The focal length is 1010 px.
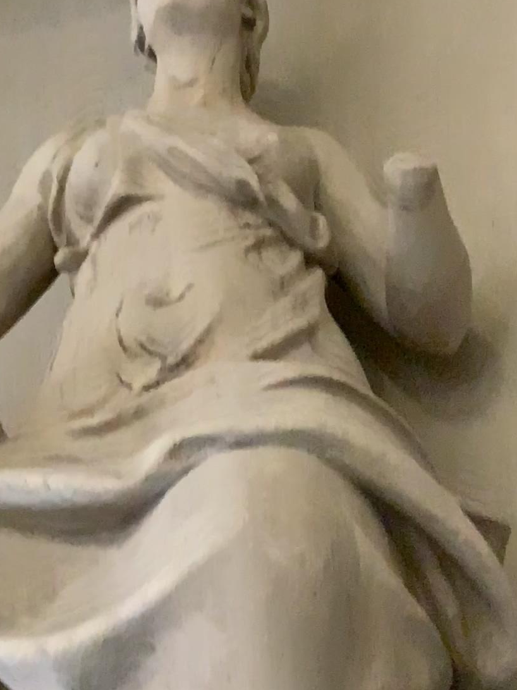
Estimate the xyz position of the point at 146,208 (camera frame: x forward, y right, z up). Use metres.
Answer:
(2.18, -0.24, 0.30)

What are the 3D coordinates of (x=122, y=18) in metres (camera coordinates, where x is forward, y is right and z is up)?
(3.61, -0.49, 1.17)

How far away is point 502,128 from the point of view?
8.93ft

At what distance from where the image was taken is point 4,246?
234 cm

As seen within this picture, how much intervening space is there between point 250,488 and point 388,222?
1074 millimetres

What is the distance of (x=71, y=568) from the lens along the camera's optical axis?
1298mm

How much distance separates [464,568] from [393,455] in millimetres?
177

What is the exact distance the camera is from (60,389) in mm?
1974

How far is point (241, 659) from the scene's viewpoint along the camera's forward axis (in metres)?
1.07

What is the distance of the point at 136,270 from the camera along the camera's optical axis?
206cm

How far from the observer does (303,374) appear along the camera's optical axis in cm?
161

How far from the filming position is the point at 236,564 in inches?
42.7

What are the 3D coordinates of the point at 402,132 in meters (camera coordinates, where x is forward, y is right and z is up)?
(2.95, 0.42, 0.61)

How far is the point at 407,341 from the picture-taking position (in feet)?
7.95

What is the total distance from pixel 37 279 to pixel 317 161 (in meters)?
0.72
